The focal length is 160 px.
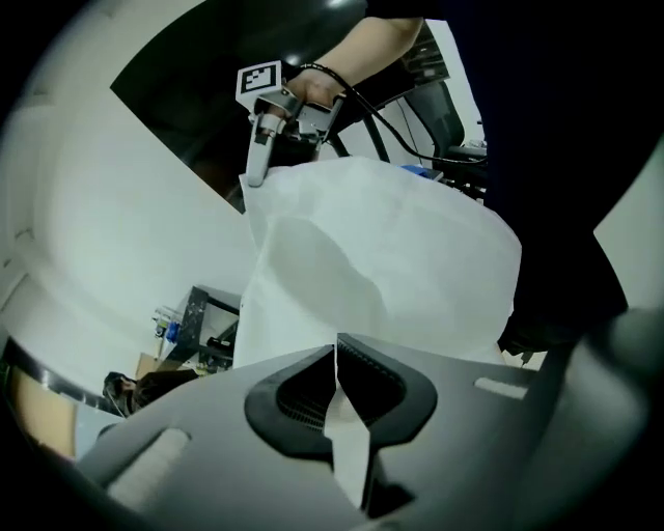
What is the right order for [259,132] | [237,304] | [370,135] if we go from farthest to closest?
[237,304] → [370,135] → [259,132]

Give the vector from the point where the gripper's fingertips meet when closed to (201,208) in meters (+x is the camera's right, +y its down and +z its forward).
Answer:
(-0.785, -0.360, 0.622)

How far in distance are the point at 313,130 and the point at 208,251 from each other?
1.097m

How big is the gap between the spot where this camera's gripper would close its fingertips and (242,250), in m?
1.102

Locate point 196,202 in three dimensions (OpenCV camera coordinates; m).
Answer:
(-0.794, -0.337, 0.699)

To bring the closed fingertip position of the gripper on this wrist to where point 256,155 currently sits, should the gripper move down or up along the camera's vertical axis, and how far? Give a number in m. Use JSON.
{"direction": "up", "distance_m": 0.195}

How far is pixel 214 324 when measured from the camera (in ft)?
4.192

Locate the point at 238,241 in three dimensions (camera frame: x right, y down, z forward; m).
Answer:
(-0.639, -0.133, 0.942)

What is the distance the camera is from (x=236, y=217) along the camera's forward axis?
849 mm

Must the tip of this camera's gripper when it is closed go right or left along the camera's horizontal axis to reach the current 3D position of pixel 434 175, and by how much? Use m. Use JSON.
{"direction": "right", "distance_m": 0.487}

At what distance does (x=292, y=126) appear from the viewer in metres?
0.184

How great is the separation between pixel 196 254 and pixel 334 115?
3.878ft

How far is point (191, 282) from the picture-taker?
96.4 cm

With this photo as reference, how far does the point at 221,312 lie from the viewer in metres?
1.200

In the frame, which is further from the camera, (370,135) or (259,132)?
(370,135)

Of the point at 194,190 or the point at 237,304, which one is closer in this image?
the point at 194,190

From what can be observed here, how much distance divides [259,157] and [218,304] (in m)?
1.408

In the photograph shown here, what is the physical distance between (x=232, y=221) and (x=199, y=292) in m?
0.666

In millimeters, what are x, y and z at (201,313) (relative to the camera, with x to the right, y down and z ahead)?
(-962, 383, 905)

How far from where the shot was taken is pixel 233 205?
45.7 centimetres

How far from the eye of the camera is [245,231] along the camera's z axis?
3.037 feet

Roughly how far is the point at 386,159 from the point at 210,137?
2.563ft

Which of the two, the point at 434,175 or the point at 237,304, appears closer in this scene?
the point at 434,175

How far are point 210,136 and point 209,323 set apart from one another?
161.6cm

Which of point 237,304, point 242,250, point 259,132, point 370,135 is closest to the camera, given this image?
point 259,132

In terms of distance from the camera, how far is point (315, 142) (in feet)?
0.694

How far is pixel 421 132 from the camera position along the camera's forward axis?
78.1 centimetres
